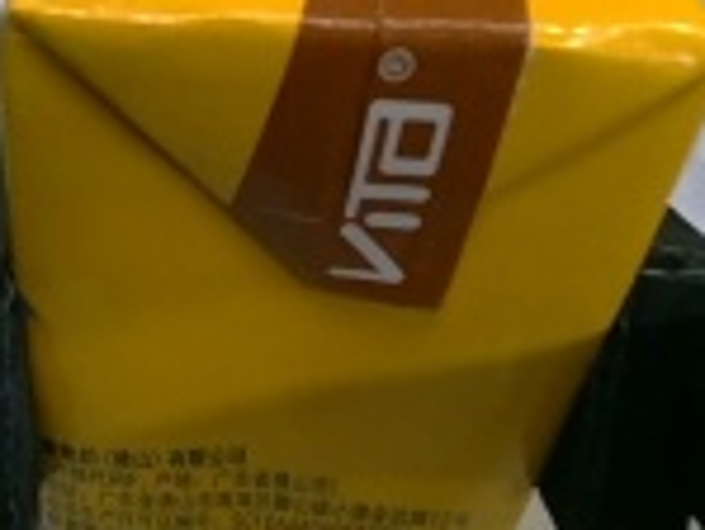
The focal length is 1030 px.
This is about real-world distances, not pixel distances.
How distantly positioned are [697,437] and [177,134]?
1.94 inches

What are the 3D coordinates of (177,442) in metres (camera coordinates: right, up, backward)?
(-0.014, -0.014, -0.082)

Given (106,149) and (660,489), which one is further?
(660,489)

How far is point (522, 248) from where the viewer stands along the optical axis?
0.237ft

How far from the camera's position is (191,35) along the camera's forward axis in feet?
0.194

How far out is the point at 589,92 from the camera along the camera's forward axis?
0.212 ft

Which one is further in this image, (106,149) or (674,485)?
(674,485)

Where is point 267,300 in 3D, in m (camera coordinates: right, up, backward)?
(-0.006, -0.002, -0.073)

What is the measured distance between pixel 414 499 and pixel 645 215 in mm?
31

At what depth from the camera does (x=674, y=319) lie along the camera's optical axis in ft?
0.271

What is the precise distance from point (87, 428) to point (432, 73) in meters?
0.040

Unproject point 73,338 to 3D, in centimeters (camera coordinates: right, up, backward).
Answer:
(-2.1, -0.5, -7.5)

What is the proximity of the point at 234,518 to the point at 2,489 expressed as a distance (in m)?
0.020

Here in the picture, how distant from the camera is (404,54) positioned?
0.201 ft

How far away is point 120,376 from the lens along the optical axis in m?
0.077

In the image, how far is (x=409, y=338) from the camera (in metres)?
0.077

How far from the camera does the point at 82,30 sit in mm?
58

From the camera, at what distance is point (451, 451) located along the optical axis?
8.6 centimetres

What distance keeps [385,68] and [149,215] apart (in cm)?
1.8
